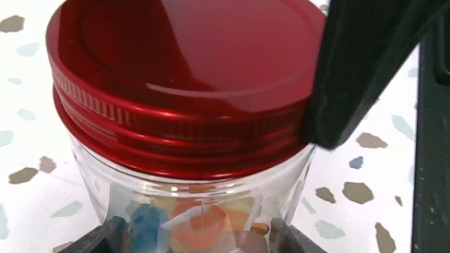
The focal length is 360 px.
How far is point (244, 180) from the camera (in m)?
0.07
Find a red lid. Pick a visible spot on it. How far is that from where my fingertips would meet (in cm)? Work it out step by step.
Where the fingertips would meet: pixel (199, 230), depth ≈ 14.8 cm
Red lid: pixel (183, 66), depth ≈ 6.8 cm
Forward = object depth − fingertip depth = 6.8 − 14.8 = -8.0 cm
Right of the fingertips ≈ 0.1 cm
Down from the fingertips ≈ -4.4 cm
Distance = √(forward² + right² + down²) = √((-8.0)² + 0.1² + (-4.4)²) = 9.1 cm
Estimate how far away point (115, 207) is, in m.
0.08
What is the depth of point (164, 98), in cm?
6.1
